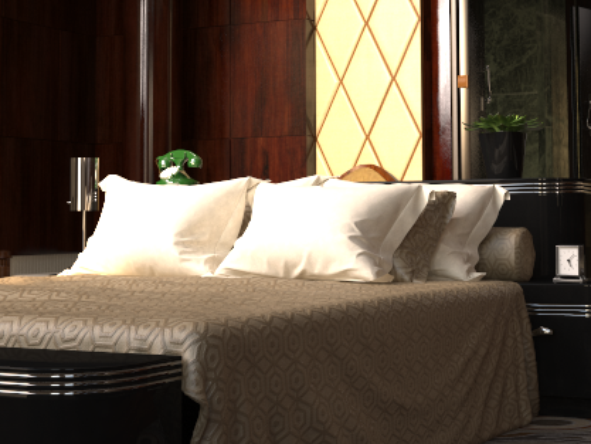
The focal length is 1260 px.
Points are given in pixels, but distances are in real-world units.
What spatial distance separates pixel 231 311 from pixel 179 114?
4470mm

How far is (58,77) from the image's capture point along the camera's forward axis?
22.4 feet

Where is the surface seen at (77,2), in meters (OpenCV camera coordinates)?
(-1.22, -1.22, 6.96)

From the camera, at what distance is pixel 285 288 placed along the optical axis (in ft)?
9.53

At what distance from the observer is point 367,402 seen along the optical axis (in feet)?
8.22

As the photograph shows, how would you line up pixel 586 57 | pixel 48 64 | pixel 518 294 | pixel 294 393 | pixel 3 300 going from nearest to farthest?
pixel 294 393 < pixel 3 300 < pixel 518 294 < pixel 48 64 < pixel 586 57

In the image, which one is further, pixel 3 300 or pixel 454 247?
pixel 454 247

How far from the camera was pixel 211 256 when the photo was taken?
343 centimetres

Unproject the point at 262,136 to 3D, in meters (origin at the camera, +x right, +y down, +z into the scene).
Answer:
(-0.17, -0.45, 6.60)

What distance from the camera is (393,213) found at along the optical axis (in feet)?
10.6

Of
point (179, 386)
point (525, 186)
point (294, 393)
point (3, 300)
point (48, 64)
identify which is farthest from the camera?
point (48, 64)

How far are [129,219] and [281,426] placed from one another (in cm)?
142

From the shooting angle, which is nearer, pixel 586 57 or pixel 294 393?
pixel 294 393

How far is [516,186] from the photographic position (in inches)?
146

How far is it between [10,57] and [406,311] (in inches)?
168

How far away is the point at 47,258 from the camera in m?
6.78

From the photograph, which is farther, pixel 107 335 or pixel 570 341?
pixel 570 341

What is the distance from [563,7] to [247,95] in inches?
95.0

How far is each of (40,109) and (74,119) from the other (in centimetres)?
28

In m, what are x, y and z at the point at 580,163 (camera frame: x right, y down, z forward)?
(1.78, -0.36, 7.82)

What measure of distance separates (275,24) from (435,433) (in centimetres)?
405

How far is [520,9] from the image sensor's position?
7.66m

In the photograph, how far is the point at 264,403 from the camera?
215cm
